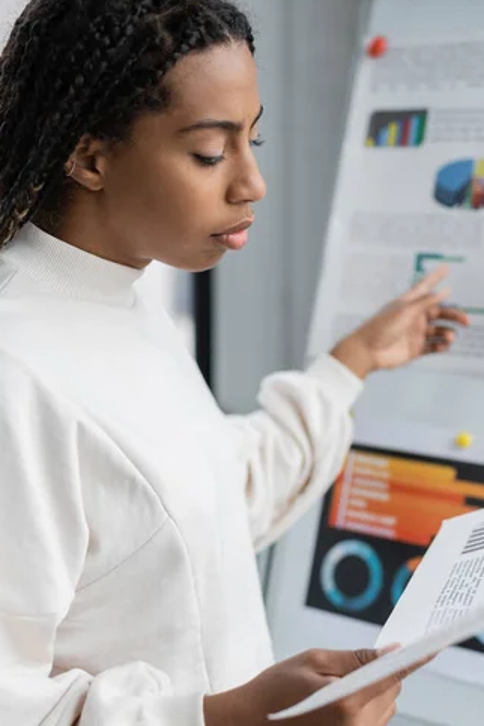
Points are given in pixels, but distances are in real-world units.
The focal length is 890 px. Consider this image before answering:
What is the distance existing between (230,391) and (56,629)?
1176mm

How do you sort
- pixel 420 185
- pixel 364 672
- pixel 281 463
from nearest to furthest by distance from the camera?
1. pixel 364 672
2. pixel 281 463
3. pixel 420 185

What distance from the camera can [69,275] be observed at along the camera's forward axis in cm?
74

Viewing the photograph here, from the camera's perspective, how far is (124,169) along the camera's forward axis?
69 centimetres

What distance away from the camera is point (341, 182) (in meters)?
1.25

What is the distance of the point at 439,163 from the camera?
1.19 metres

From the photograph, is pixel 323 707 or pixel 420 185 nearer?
pixel 323 707

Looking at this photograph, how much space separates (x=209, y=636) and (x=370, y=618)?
421mm

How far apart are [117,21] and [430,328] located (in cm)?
62

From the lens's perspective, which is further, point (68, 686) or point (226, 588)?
point (226, 588)

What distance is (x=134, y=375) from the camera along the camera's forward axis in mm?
753

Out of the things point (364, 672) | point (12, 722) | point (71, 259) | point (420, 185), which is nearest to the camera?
point (364, 672)

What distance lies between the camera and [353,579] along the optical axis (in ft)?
3.78

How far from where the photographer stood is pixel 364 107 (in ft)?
4.10

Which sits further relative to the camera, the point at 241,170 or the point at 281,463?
the point at 281,463

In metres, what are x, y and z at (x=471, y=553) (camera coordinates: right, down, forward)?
(0.17, 0.14, 0.64)

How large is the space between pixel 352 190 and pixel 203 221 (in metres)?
0.58

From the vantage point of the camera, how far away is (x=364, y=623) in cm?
112

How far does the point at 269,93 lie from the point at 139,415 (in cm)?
111

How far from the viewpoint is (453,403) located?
1165 mm

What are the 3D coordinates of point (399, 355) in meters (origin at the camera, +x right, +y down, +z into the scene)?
(0.19, -0.01, 1.09)

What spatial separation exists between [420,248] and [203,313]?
2.44 ft

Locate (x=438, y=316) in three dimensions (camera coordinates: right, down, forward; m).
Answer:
(0.25, -0.06, 1.13)
